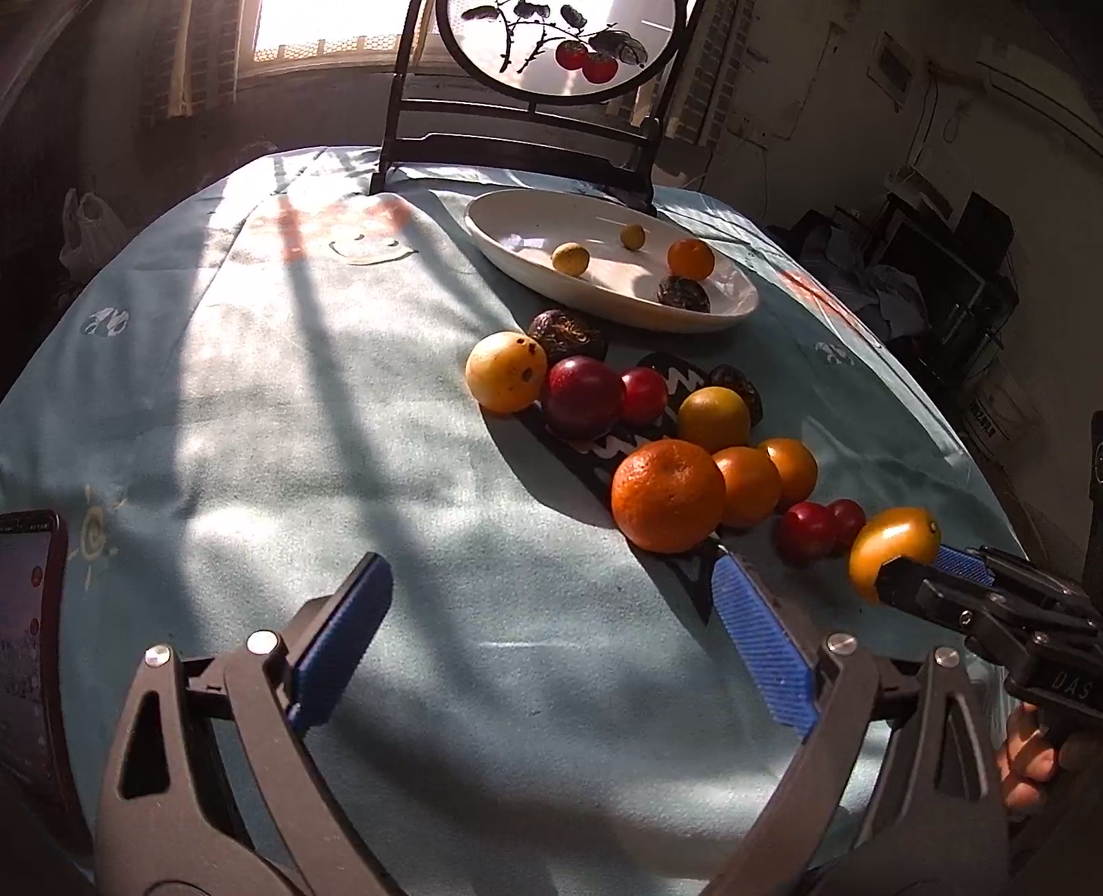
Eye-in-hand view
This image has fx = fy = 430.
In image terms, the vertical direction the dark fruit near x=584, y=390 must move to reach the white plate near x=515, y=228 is up.
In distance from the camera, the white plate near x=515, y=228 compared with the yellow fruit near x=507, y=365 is farther.
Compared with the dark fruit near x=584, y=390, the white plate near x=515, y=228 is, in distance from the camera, farther.
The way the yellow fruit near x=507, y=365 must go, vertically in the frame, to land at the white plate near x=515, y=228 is up.
